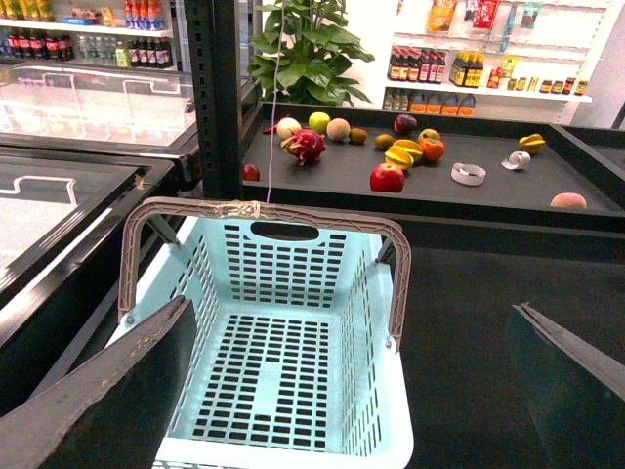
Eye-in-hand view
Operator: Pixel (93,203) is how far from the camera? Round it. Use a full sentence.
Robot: Looking through the camera, pixel (93,203) is about 0.69 meters away.
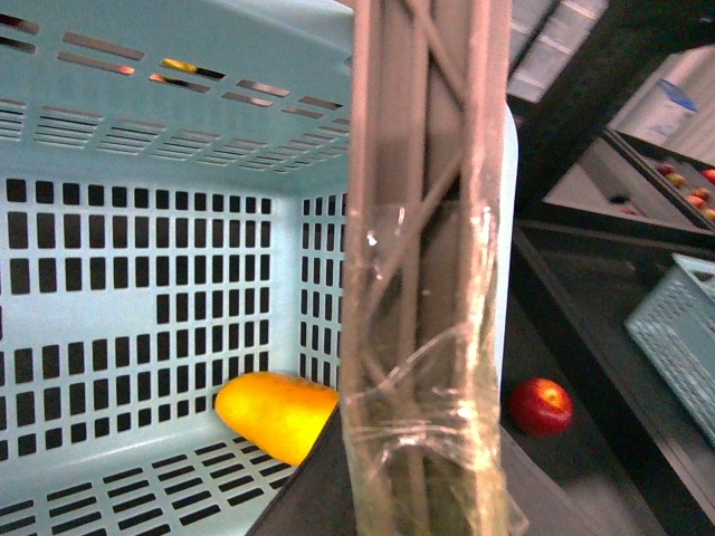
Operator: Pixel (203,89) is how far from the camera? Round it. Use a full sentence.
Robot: Looking through the camera, pixel (203,89) is about 0.17 meters away.
